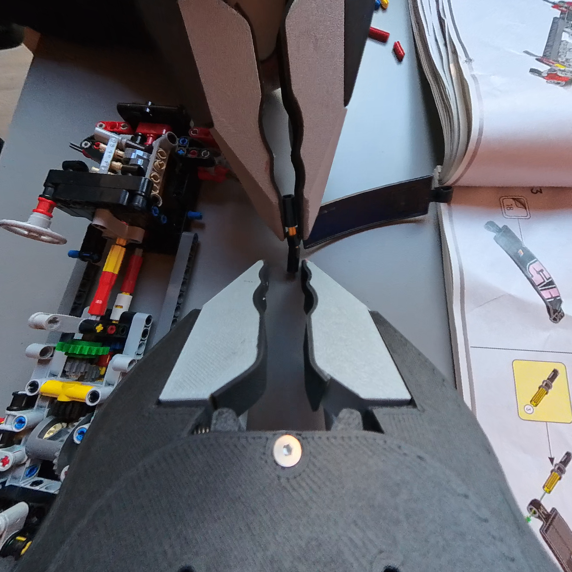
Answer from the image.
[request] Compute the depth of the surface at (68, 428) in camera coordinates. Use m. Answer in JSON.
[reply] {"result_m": 0.124}
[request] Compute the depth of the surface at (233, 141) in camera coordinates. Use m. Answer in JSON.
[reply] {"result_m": 0.109}
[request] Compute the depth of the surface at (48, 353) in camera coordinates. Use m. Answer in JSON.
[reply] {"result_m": 0.129}
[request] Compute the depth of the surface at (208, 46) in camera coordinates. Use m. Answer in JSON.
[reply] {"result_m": 0.095}
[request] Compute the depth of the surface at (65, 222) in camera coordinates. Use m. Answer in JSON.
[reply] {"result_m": 0.172}
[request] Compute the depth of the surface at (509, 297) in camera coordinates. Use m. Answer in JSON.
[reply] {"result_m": 0.137}
